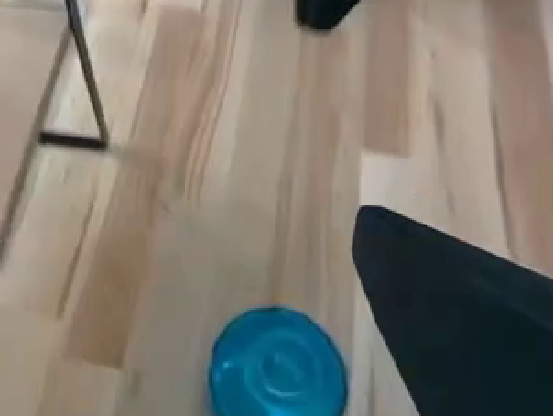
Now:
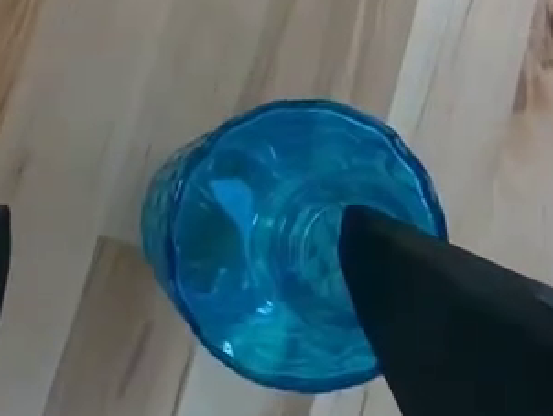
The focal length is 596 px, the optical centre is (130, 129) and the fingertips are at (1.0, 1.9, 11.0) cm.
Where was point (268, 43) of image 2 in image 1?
[272, 290]
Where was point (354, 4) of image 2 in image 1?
[319, 262]
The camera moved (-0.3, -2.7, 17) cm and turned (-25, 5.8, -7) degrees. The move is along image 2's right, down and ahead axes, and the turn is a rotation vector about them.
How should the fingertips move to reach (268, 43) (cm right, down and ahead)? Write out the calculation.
Same point in image 1: (272, 290)
Lens distortion: small
With the camera's turn undone = (272, 290) rotated by (25, -5.8, 7) degrees = (202, 37)
Disparity in x = 202 - 268 = -66 px
Pixels from centre = 202 - 130 = 72 px
Depth = (focal length * move right - pixels from centre * move ahead) / disparity = (596 * (-0.3) - 72 * 17) / (-66) = (-178.8 - 1224) / (-66) = -1402.8 / (-66) = 21.3 cm
Right of the camera = (x - centre x) * depth / focal length = (268 - 130) * 21.3 / 596 = 4.9 cm
Down from the camera = (y - centre y) * depth / focal length = (43 - 129) * 21.3 / 596 = -3.1 cm
Offset = (right, down, depth) - fingertips = (4.9, -3.1, 21.3) - (1.0, 1.9, 11.0) = (3.9, -5.0, 10.3) cm
Between the fingers? no
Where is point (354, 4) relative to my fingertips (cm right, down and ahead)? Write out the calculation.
Same point in image 1: (319, 262)
Lens distortion: small
With the camera's turn undone = (319, 262) rotated by (25, -5.8, 7) degrees = (251, 16)
Disparity in x = 251 - 354 = -103 px
Pixels from centre = 251 - 130 = 121 px
Depth = (focal length * move right - pixels from centre * move ahead) / disparity = (596 * (-0.3) - 121 * 17) / (-103) = (-178.8 - 2057) / (-103) = -2235.8 / (-103) = 21.7 cm
Right of the camera = (x - centre x) * depth / focal length = (354 - 130) * 21.7 / 596 = 8.2 cm
Down from the camera = (y - centre y) * depth / focal length = (4 - 129) * 21.7 / 596 = -4.6 cm
Offset = (right, down, depth) - fingertips = (8.2, -4.6, 21.7) - (1.0, 1.9, 11.0) = (7.2, -6.5, 10.7) cm
Between the fingers? no
